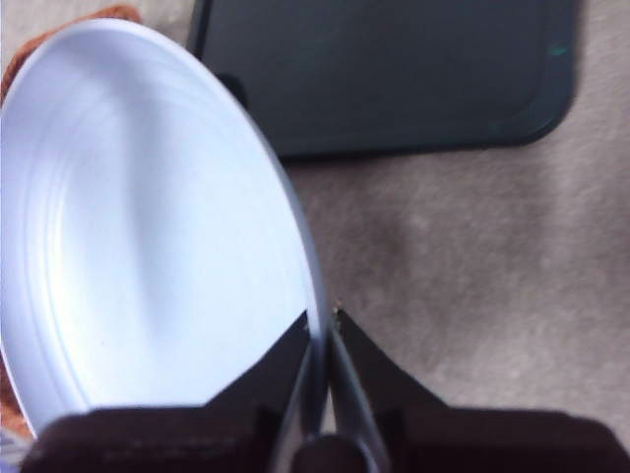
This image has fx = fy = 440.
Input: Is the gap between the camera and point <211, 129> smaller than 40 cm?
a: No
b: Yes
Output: b
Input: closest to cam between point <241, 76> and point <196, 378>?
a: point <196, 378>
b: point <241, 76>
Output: a
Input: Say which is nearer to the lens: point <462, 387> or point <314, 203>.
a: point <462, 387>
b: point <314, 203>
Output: a
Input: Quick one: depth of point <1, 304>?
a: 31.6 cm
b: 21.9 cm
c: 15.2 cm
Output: b
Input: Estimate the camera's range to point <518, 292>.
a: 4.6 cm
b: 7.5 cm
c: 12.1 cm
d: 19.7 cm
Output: d
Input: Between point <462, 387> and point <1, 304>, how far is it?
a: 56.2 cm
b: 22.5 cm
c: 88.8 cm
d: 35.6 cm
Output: b
